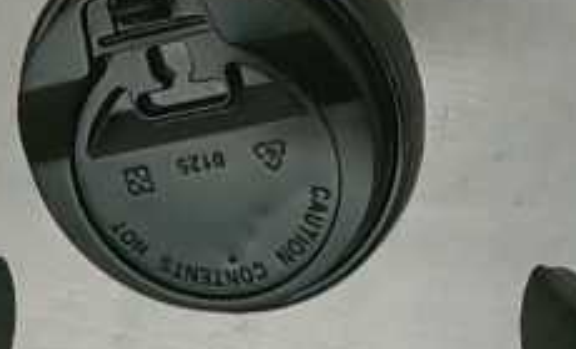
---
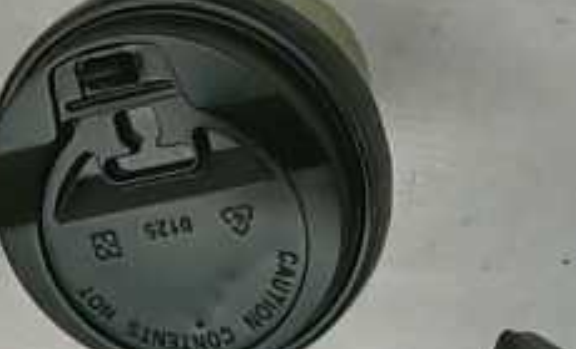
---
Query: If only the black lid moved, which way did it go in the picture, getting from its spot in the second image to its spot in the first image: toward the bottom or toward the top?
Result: Toward the top
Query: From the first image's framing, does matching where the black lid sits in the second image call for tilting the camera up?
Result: Yes
